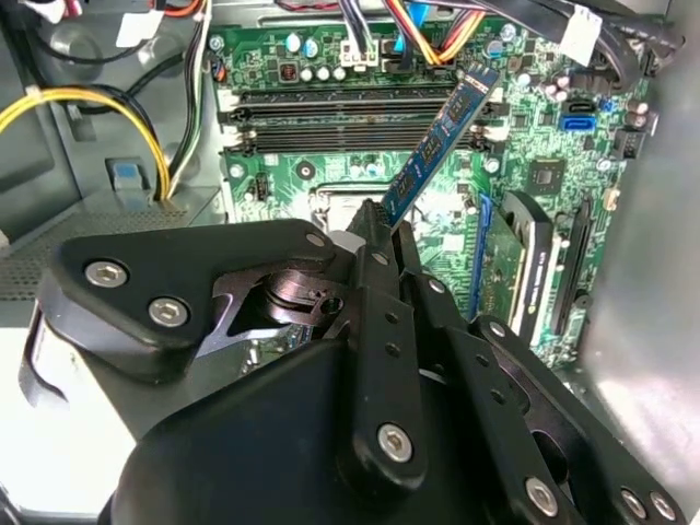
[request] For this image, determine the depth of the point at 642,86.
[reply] Close to 23.5 centimetres.
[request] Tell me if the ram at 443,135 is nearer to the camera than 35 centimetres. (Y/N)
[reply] Y
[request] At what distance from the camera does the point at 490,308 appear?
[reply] 26.5 centimetres, roughly.
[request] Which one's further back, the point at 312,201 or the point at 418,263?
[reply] The point at 312,201 is farther.
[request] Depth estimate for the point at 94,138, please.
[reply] It's roughly 27.5 centimetres from the lens.
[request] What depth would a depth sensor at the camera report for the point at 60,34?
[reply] Close to 24.6 centimetres.
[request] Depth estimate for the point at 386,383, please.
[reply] I'd estimate 7.7 centimetres.
